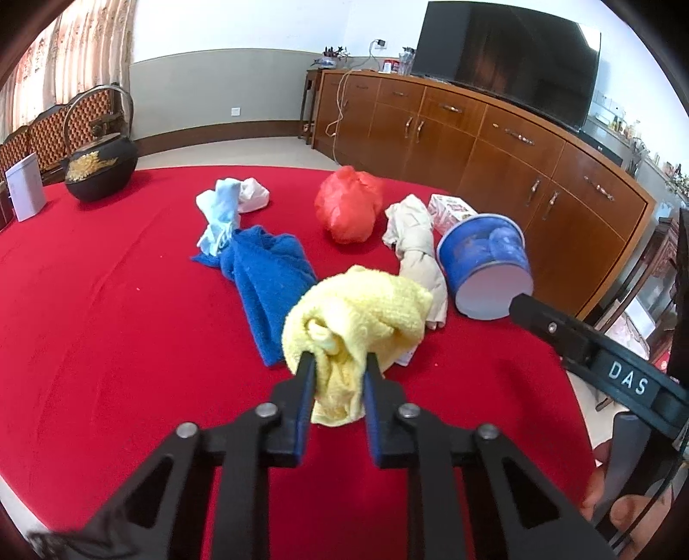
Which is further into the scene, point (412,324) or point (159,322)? point (159,322)
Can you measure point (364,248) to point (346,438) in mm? 177
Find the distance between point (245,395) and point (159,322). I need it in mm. 87
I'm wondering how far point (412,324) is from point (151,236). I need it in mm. 265
